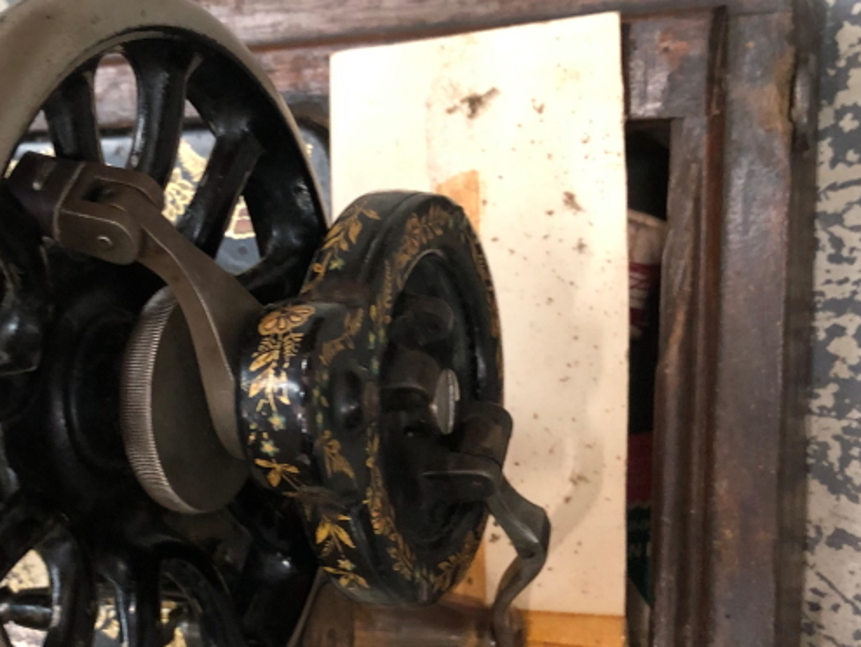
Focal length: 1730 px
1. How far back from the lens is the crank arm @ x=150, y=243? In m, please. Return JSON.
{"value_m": 0.328}
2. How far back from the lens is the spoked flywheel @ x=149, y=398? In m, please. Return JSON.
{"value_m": 0.337}
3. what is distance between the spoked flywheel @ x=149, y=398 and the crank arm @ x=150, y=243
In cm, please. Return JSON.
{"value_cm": 3.1}
